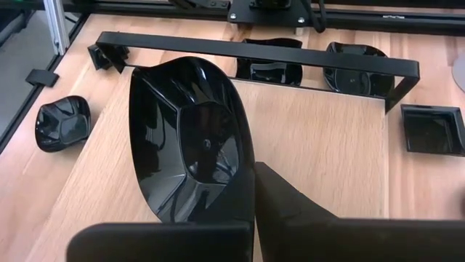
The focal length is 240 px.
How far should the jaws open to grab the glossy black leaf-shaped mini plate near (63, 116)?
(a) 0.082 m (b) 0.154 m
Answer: a
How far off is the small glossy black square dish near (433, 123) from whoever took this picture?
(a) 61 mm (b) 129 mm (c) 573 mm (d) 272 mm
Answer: d
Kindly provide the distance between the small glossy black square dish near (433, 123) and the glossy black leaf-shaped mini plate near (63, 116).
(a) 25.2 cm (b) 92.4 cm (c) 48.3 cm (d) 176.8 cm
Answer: c
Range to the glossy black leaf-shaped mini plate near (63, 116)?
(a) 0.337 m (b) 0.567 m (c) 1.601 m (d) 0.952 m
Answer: a
